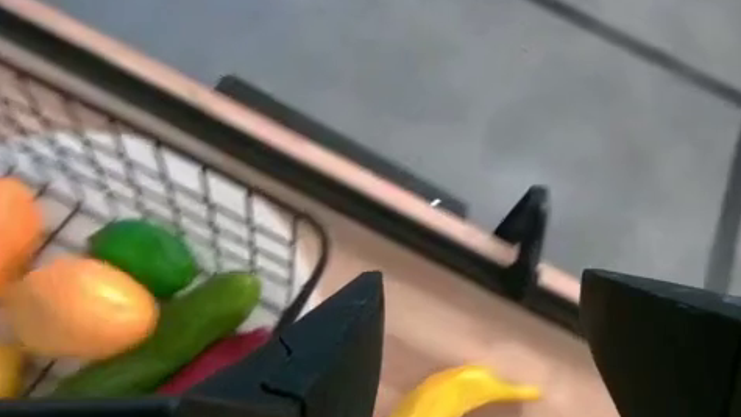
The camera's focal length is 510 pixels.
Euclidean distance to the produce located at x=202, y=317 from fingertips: 27.3 centimeters
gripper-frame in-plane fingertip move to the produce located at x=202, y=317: left by 16.3 centimeters / down by 12.5 centimeters
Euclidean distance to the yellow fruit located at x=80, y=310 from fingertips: 29.7 centimeters
